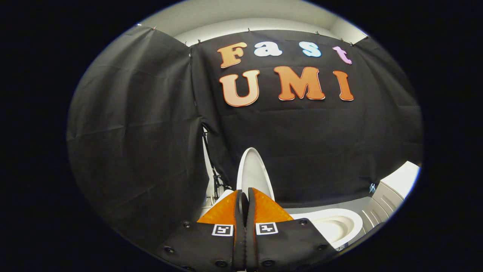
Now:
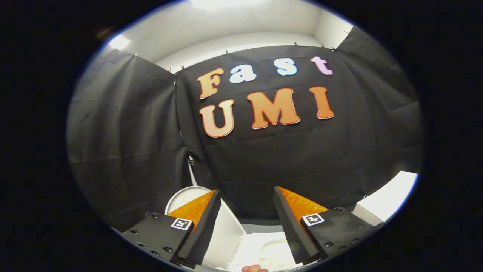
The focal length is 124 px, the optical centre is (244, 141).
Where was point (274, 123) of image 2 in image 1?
[300, 96]
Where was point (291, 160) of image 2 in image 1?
[314, 136]
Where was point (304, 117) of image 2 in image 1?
[328, 96]
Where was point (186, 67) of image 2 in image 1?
[203, 40]
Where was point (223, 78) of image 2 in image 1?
[247, 51]
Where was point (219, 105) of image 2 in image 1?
[243, 74]
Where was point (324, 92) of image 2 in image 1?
[346, 77]
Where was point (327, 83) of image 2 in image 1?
[348, 70]
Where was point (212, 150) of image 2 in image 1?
[231, 120]
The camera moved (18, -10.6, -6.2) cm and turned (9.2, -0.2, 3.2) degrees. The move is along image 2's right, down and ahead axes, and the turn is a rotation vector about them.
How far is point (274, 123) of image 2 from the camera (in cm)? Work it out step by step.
In image 1: (300, 96)
Lens distortion: too large to triangulate
Estimated depth ≈ 92.2 cm
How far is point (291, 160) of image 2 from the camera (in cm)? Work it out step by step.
In image 1: (314, 136)
Lens distortion: too large to triangulate
Estimated depth ≈ 90.9 cm
